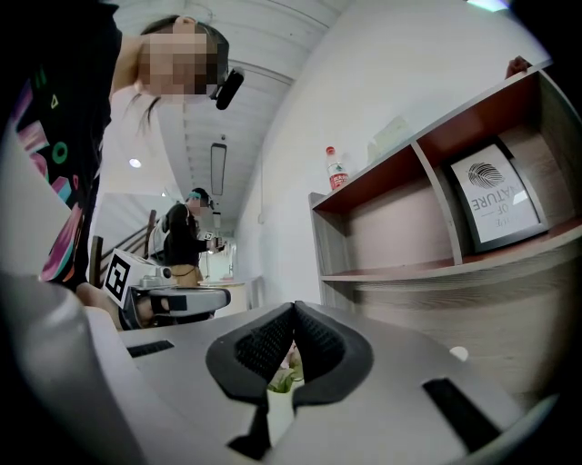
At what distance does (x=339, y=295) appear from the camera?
0.413 m

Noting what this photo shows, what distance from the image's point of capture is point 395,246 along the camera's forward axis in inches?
13.42

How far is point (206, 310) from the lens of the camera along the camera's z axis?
0.146 m

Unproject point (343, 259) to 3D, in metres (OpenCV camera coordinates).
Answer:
(0.182, 0.096, 0.464)

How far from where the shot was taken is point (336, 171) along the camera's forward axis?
47.7 cm

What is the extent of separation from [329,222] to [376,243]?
0.571 ft

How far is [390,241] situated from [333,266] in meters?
0.195

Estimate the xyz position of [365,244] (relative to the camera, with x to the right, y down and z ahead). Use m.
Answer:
(0.247, 0.043, 0.430)

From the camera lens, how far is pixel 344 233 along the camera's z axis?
499mm

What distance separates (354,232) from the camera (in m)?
0.472

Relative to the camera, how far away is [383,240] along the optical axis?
1.231 feet

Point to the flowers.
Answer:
(289, 375)

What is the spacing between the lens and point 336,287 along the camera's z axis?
41.5 centimetres
